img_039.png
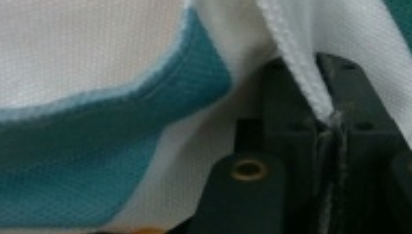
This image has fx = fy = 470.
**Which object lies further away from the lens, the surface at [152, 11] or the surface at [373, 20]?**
The surface at [373, 20].

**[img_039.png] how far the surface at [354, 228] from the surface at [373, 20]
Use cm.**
About 5.6 cm.

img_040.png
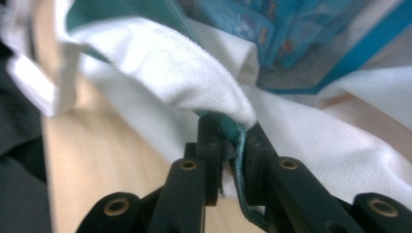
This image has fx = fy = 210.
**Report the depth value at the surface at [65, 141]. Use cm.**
About 17.4 cm.

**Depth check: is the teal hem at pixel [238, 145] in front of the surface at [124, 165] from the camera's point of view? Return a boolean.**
True

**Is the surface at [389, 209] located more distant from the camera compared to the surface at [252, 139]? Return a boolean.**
False

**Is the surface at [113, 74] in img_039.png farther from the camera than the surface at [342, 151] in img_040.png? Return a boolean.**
False

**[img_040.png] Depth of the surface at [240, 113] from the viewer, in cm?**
About 8.6 cm.

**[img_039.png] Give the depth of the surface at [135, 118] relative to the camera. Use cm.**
About 8.7 cm.

